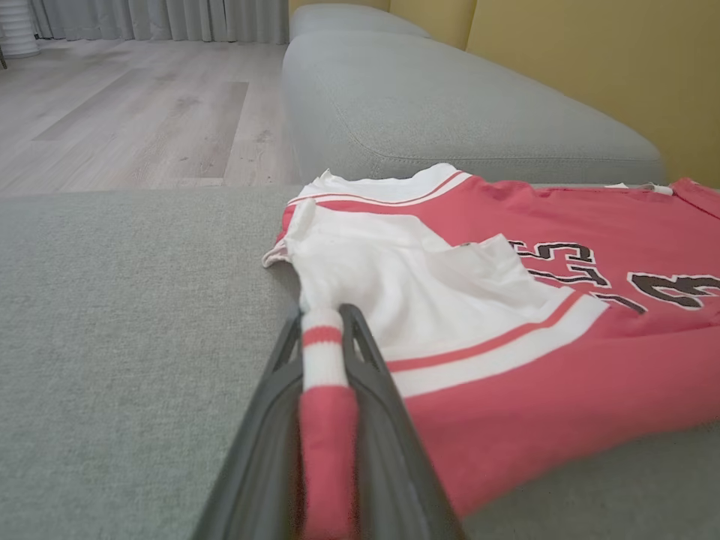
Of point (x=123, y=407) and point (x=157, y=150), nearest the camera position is point (x=123, y=407).
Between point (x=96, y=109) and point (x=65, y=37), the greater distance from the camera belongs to point (x=65, y=37).
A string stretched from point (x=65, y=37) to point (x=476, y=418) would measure 401 centimetres.
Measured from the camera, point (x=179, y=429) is 14 centimetres away.
